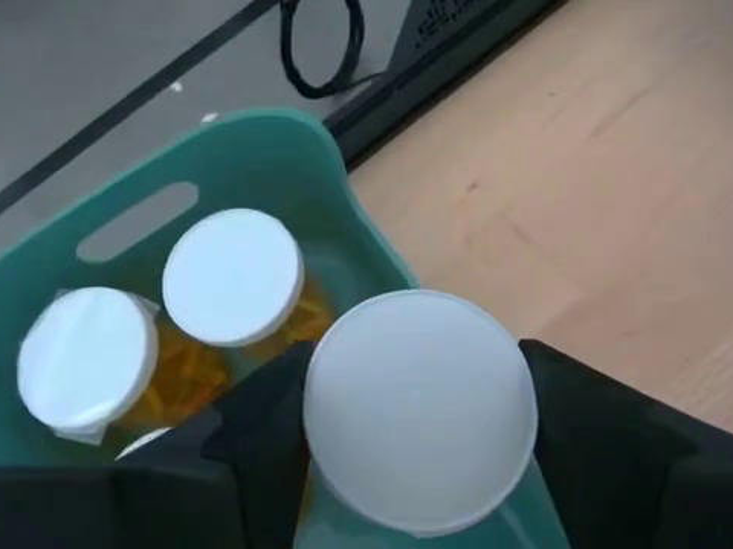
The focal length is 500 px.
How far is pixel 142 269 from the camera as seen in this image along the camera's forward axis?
18.8 centimetres

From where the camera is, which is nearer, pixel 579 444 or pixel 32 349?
pixel 579 444

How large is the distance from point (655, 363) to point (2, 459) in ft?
0.73

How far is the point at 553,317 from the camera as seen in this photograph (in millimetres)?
198

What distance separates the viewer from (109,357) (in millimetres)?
149

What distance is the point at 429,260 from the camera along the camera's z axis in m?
0.21

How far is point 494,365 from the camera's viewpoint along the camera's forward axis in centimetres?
9.4

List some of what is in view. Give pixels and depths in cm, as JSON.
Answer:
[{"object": "white cap", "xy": [417, 410], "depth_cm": 9.1}]

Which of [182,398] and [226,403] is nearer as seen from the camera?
[226,403]

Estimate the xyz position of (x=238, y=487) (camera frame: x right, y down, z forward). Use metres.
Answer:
(-0.016, 0.027, 0.062)

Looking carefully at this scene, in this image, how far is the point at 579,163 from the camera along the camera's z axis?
21.8cm

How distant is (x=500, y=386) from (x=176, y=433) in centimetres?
5.7

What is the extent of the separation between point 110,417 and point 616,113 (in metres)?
0.23

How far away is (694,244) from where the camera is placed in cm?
19.7

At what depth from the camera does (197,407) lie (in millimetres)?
197

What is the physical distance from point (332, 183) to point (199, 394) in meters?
0.10

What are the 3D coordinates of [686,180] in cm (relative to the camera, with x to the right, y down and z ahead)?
(13.6, -4.0, 20.6)

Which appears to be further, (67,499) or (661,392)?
(661,392)
